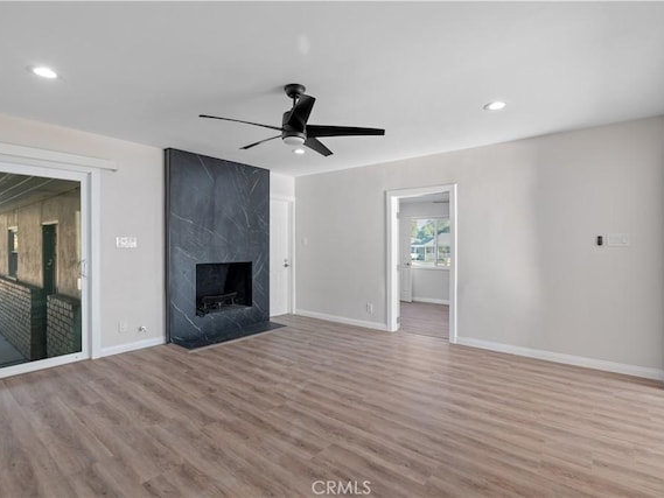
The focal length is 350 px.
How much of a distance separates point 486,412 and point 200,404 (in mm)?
2238

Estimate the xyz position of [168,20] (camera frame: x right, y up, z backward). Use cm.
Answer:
(-88, 123, -190)

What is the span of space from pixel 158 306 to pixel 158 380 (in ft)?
4.67

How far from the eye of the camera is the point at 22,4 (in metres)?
1.77

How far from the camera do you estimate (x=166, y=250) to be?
4.53 metres

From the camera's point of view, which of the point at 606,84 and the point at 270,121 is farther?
the point at 270,121

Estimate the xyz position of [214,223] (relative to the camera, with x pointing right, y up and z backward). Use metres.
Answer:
(-1.66, 0.36, -4.95)

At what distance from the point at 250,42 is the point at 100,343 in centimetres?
365

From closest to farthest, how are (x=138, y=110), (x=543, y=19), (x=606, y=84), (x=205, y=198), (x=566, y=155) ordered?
(x=543, y=19), (x=606, y=84), (x=138, y=110), (x=566, y=155), (x=205, y=198)

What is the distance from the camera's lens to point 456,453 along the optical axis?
219 cm

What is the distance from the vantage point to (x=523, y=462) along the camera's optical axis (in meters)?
2.10

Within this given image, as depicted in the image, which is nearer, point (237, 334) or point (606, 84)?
point (606, 84)

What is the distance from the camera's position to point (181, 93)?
2.83 m

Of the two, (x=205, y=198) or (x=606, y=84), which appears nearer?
(x=606, y=84)

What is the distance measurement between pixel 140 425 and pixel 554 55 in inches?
147

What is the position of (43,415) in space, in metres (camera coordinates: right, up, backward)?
(-2.16, -1.25, -2.63)

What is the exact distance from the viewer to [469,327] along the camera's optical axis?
4.49 meters

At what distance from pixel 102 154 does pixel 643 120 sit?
559cm

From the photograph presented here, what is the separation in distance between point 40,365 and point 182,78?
3.25 metres

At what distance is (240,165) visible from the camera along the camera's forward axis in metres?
5.28

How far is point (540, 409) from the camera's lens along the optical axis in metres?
2.75

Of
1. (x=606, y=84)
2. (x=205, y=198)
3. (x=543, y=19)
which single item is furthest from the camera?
(x=205, y=198)

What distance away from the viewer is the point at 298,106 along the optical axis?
96.0 inches
